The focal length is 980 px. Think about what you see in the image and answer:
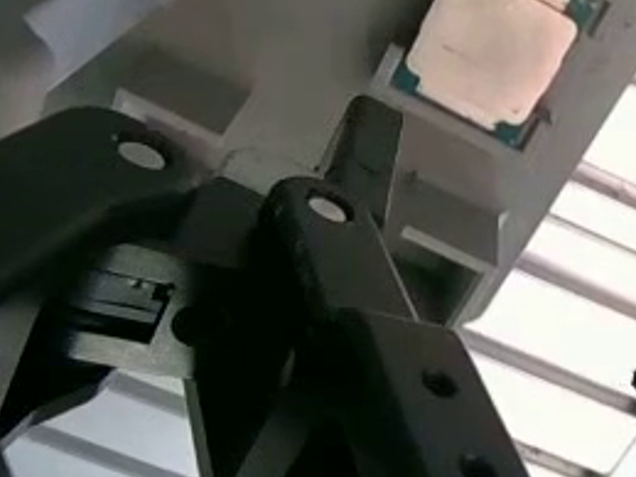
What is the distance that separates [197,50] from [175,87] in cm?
1.9

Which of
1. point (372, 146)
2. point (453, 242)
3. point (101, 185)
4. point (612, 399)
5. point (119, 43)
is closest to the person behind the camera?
point (101, 185)

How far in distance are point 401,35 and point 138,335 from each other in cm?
22.1

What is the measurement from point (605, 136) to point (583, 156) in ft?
0.03

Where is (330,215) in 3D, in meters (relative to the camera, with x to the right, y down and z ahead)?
(0.002, -0.003, 0.119)

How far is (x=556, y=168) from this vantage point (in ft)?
1.07

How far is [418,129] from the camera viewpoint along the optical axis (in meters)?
0.33

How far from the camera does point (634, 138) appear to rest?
1.058ft

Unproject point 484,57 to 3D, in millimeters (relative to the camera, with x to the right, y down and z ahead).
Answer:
(52, -56, 298)

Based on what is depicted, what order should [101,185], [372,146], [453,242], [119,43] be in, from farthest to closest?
[119,43], [453,242], [372,146], [101,185]

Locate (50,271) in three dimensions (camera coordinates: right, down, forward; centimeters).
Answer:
(-2.4, 0.3, 9.5)

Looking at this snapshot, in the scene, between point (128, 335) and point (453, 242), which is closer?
point (128, 335)

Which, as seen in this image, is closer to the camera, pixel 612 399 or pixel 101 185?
pixel 101 185

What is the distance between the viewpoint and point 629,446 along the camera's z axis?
38.3 centimetres

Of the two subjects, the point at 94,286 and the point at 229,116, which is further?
the point at 229,116

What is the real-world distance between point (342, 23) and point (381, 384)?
9.62 inches

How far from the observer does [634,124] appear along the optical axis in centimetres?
32.0

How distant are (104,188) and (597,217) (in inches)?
10.36

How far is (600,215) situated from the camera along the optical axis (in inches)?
13.34

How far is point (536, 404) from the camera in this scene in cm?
37.8

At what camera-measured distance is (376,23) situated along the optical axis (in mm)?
314

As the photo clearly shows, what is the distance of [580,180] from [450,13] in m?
0.08

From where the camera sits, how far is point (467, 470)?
82 mm
